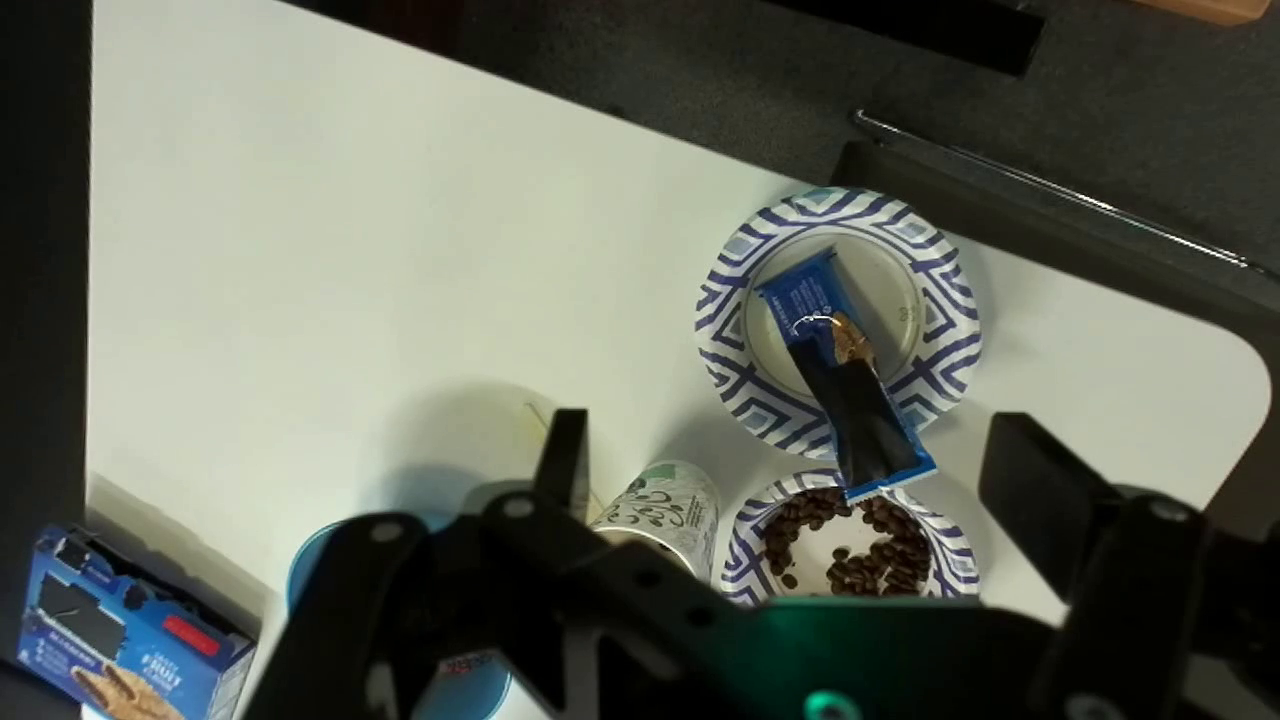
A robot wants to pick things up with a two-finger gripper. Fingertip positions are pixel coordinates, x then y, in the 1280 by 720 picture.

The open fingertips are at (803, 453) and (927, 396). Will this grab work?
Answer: Yes

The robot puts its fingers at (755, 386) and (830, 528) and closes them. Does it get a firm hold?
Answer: No

